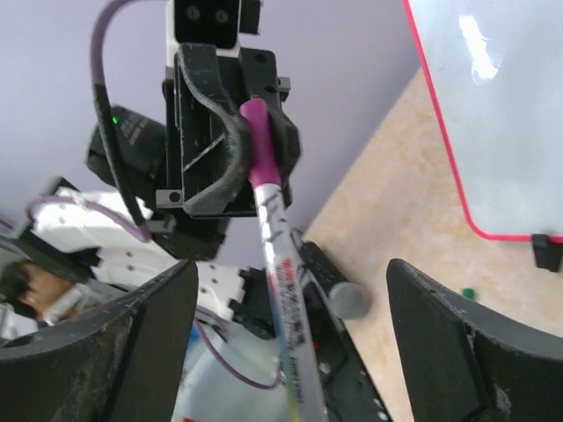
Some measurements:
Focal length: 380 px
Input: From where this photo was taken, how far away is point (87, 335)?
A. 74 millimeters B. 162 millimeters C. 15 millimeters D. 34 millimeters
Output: A. 74 millimeters
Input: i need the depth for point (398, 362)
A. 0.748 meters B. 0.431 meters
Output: B. 0.431 meters
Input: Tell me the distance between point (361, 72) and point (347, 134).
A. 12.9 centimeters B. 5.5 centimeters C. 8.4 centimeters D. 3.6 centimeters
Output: A. 12.9 centimeters
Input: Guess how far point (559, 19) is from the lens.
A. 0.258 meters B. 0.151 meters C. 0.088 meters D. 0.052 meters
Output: A. 0.258 meters
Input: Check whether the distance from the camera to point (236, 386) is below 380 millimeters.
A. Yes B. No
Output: B. No
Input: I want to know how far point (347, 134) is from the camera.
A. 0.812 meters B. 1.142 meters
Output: A. 0.812 meters
